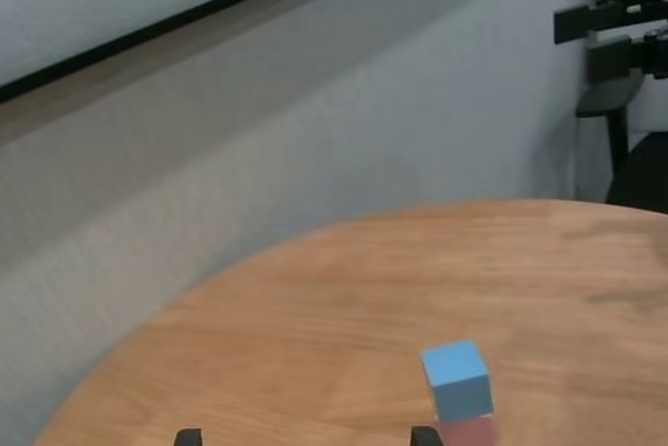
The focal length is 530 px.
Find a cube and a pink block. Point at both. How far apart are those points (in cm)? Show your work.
Cube: at (454, 367), depth ≈ 28.5 cm
Pink block: at (472, 435), depth ≈ 30.0 cm
Gap across the image ≈ 4.4 cm
Depth gap = 30.0 − 28.5 = 1.5 cm
Distance = √(gap across the image² + depth gap²) = √(4.4² + 1.5²) = 4.6 cm
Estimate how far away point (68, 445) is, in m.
0.43
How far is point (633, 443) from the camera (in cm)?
28.2
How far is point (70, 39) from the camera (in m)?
0.42
